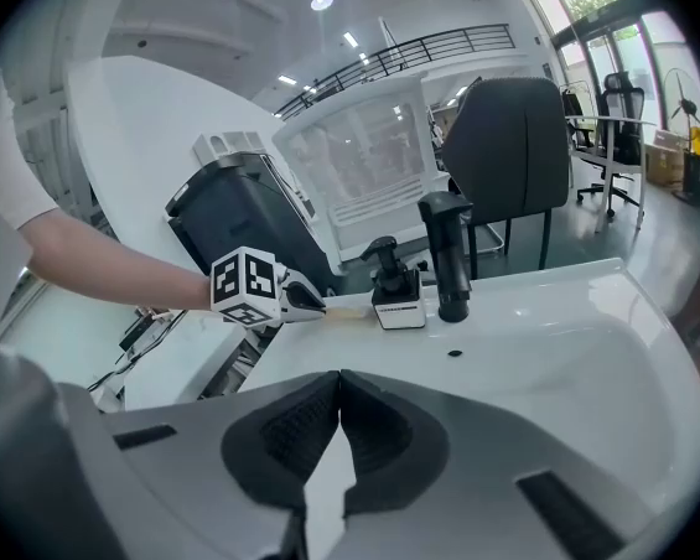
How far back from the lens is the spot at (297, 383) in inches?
3.4 inches

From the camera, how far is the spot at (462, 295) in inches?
5.5 inches

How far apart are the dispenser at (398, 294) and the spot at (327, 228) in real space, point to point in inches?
18.9 inches

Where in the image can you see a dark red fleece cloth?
dark red fleece cloth not found

